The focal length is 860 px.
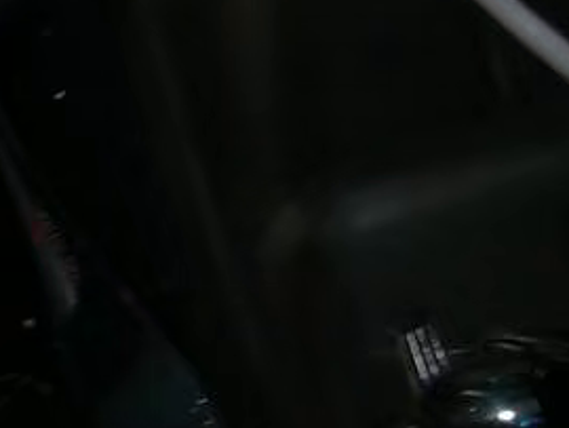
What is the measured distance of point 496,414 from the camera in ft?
1.230

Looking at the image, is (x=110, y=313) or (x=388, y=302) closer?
(x=110, y=313)

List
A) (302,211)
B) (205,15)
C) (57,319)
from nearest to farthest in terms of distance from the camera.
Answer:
(57,319), (205,15), (302,211)

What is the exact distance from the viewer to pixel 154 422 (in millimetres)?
140

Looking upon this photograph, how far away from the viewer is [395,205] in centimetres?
42.6

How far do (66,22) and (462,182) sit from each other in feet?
0.839

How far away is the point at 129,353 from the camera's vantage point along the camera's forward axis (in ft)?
0.488

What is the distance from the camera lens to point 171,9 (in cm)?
31.0

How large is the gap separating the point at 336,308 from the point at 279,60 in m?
0.120

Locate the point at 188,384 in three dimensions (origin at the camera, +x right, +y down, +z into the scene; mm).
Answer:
(-17, 30, 146)

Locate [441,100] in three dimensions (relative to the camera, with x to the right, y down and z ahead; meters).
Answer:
(0.075, -0.054, 0.412)

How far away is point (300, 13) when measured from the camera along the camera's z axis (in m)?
0.352

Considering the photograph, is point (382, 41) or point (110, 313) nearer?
point (110, 313)

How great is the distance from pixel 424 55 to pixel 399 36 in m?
0.019

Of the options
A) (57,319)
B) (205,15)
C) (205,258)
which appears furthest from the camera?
(205,15)

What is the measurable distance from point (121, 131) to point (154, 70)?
62 millimetres

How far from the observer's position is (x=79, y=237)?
0.167 m

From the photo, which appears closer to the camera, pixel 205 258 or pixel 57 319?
pixel 57 319

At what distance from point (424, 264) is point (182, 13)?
177 millimetres

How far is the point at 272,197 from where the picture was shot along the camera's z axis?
1.284 ft

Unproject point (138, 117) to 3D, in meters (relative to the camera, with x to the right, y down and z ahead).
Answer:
(-0.035, -0.023, 0.206)

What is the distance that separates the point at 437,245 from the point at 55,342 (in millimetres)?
296

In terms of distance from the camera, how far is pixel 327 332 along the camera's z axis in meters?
0.391
